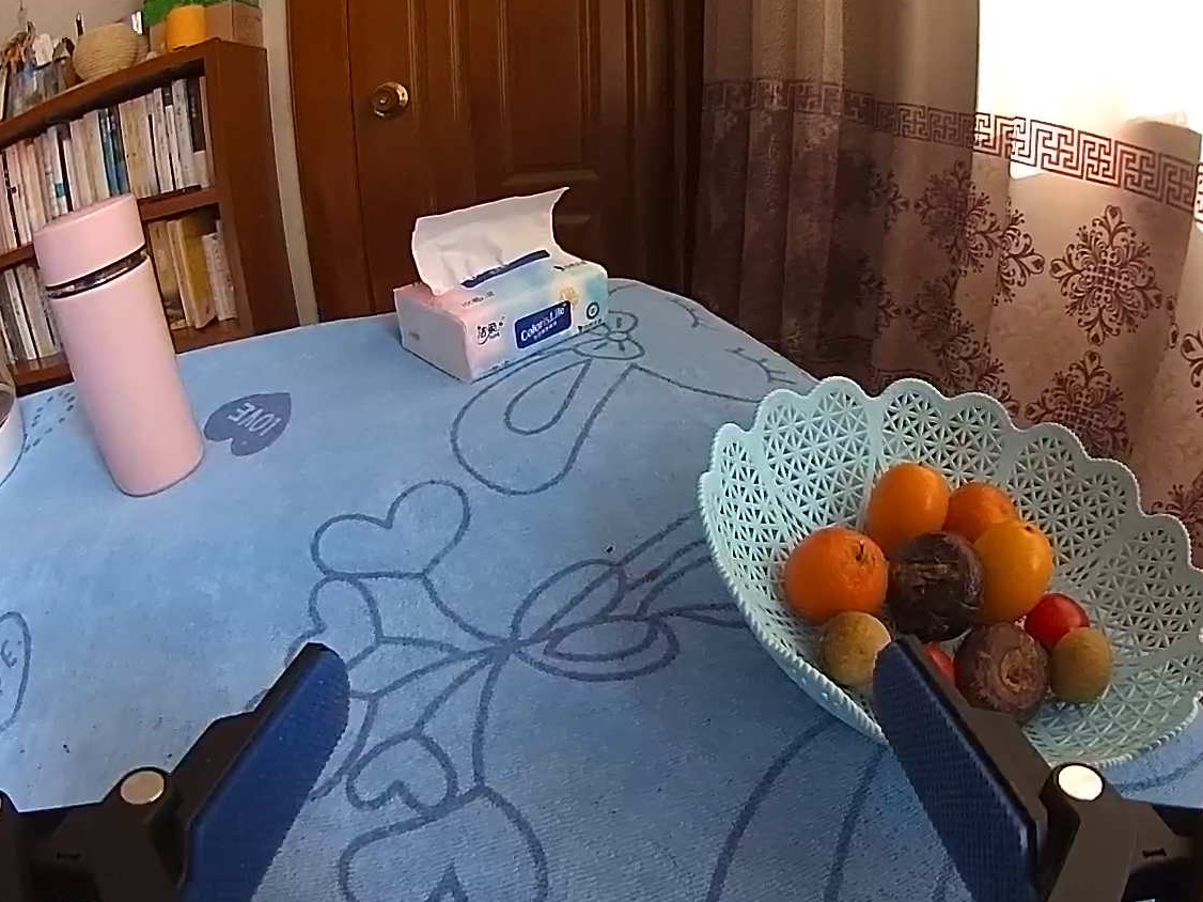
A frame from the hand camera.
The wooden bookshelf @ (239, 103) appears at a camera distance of 35.4 in.
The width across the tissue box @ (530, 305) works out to 2.5 in.
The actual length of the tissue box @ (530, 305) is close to 5.8 in.
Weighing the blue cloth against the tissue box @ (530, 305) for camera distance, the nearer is the blue cloth.
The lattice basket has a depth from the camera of 11.1 in.
